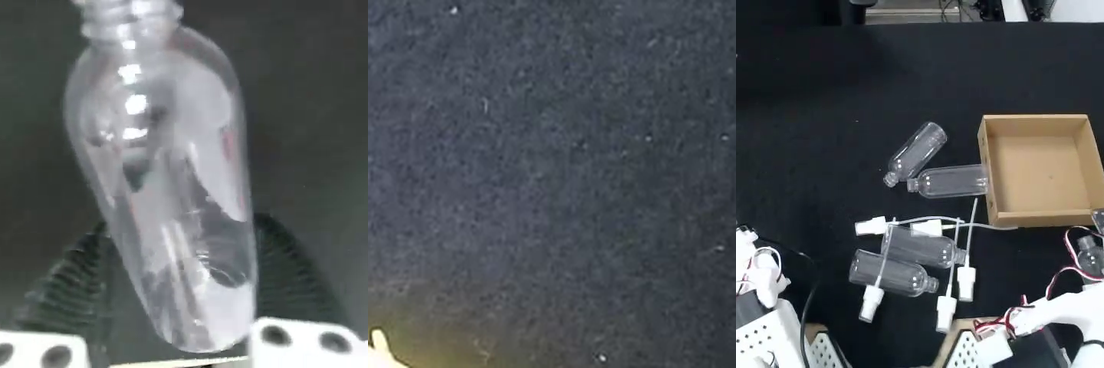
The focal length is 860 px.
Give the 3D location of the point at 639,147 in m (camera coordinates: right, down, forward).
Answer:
(0.014, -0.006, 0.154)

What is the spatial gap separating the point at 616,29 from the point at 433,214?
0.148 feet

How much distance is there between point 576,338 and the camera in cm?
14.7

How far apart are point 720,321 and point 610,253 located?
0.071 feet

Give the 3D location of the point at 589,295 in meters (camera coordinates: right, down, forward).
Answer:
(0.006, 0.019, 0.148)

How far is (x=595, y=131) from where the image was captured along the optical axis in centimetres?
15.2

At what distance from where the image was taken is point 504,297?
145mm

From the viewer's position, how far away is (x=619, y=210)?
151 mm

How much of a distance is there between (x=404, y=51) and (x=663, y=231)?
0.054 m

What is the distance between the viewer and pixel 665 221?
0.153m

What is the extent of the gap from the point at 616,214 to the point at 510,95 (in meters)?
0.027

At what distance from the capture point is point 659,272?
152 mm

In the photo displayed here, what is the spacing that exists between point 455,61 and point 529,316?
4.5 centimetres

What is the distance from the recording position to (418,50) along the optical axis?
0.147 m

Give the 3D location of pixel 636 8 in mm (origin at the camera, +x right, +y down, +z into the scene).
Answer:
(14, -30, 157)

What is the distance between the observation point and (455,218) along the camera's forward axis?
14.5cm

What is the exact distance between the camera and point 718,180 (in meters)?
0.156
